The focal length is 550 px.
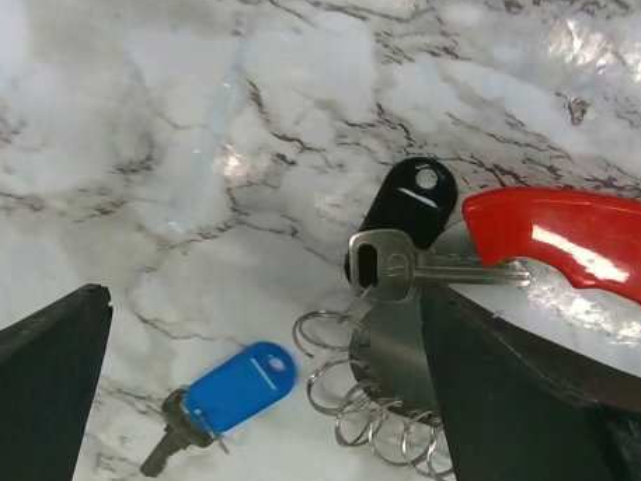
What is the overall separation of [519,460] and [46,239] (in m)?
0.182

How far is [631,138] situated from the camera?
151 mm

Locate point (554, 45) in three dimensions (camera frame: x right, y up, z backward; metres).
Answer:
(0.062, 0.052, -0.148)

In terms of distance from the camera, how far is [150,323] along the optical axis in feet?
0.678

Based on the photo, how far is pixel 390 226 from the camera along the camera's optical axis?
169 mm

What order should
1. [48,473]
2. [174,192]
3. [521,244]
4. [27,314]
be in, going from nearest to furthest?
1. [48,473]
2. [521,244]
3. [174,192]
4. [27,314]

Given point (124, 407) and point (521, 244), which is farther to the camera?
point (124, 407)

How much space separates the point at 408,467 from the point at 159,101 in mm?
154

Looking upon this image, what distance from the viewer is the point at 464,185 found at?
6.49 inches

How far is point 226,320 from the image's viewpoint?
0.651ft

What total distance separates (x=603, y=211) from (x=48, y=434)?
5.74 inches

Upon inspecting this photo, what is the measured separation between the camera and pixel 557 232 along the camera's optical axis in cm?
15.6

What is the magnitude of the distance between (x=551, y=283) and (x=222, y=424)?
126 mm

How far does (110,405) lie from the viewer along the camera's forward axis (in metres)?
0.225

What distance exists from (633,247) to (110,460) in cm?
21.5

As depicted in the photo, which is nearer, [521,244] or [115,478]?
[521,244]

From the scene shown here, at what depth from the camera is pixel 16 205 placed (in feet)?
0.667

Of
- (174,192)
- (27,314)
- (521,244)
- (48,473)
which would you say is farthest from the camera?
(27,314)

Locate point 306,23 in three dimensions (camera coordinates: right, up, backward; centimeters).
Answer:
(-0.4, 6.4, -15.9)

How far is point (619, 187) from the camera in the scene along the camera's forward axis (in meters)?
0.156

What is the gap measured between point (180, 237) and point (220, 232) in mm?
16

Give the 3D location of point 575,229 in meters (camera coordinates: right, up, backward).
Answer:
(0.070, 0.003, -0.155)
